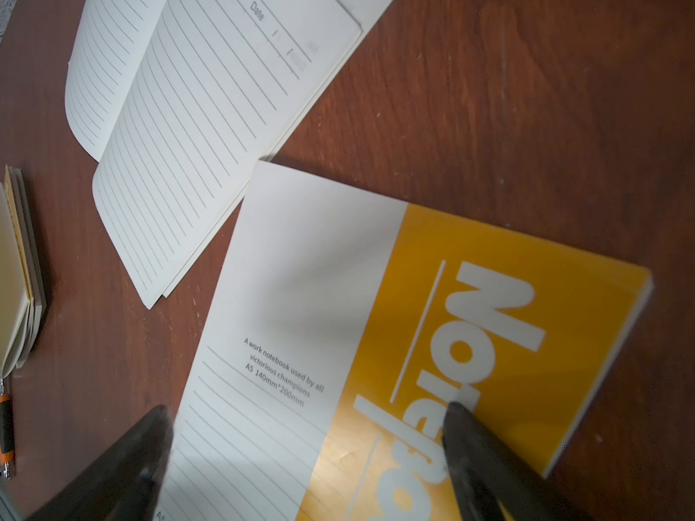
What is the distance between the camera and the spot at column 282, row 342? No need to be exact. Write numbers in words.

Thirteen centimetres.

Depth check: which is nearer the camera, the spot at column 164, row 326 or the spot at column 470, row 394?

The spot at column 470, row 394.

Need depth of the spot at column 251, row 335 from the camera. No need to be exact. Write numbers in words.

Fourteen centimetres.

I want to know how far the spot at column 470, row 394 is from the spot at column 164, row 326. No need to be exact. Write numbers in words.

Eighteen centimetres.

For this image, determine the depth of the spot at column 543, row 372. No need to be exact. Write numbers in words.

Nine centimetres.

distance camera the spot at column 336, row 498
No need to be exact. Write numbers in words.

Twelve centimetres.

